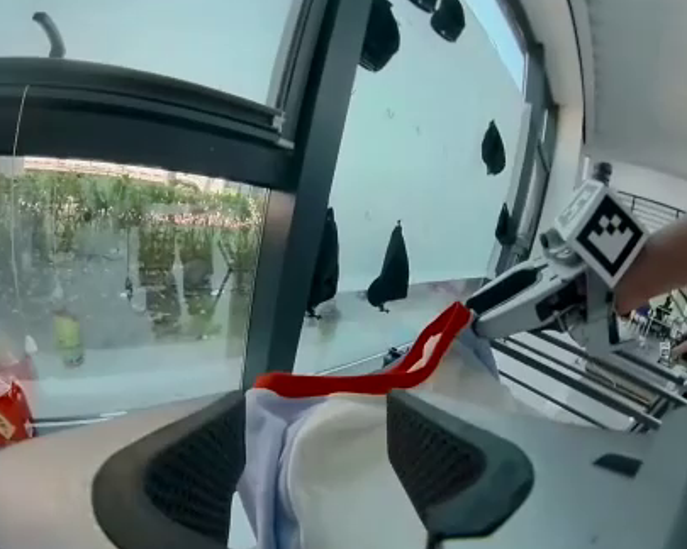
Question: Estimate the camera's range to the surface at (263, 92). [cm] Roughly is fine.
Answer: 38 cm.

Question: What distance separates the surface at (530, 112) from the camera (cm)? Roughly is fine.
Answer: 139 cm.

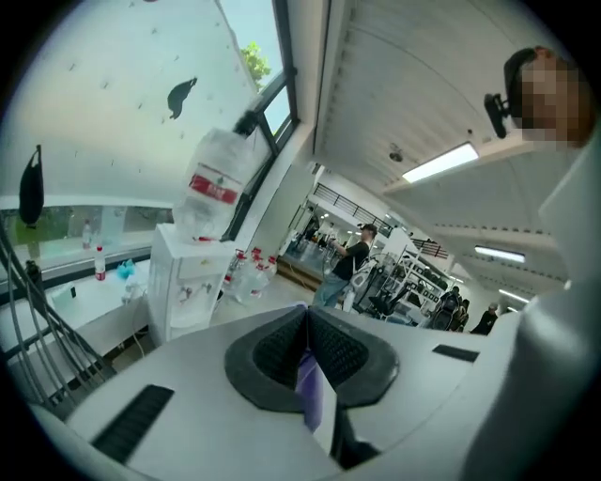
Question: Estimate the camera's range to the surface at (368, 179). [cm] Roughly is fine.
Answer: 305 cm.

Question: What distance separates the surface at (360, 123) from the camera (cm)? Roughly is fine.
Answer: 169 cm.

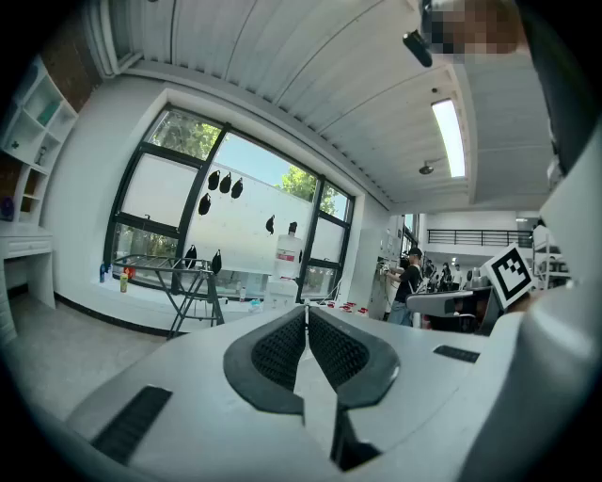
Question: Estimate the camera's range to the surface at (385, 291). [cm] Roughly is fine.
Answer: 242 cm.

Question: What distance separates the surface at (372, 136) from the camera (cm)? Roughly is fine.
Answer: 157 cm.

